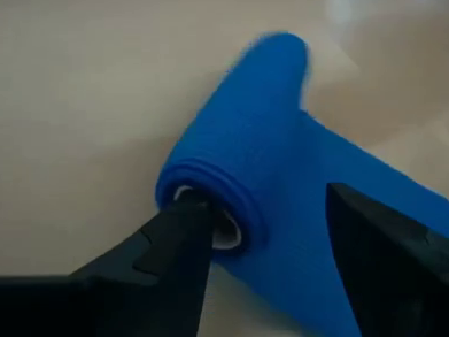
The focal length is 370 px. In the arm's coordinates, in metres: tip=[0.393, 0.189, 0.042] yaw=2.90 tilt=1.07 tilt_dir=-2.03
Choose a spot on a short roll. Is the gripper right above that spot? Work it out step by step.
Short roll: pixel (245, 144)
Where the gripper would land: (269, 200)
Offset right in the image ≈ -0.009 m
Offset up in the image ≈ 0.015 m
Image right, in the arm's axes = (cos(yaw), sin(yaw)) = (cos(2.90), sin(2.90)) = (-0.971, 0.239)
Image up, in the arm's axes = (-sin(yaw), cos(yaw)) = (-0.239, -0.971)
Move = offset right × image right + offset up × image up = -0.009 × (-0.971, 0.239) + 0.015 × (-0.239, -0.971) = (0.005, -0.017) m
Goal = tip + move = (0.393, 0.189) + (0.005, -0.017) = (0.398, 0.172) m
Distance to move = √(0.005² + (-0.017)²) = 0.018 m
Lined up (within 0.02 m)? 0.018 < 0.02, so yes
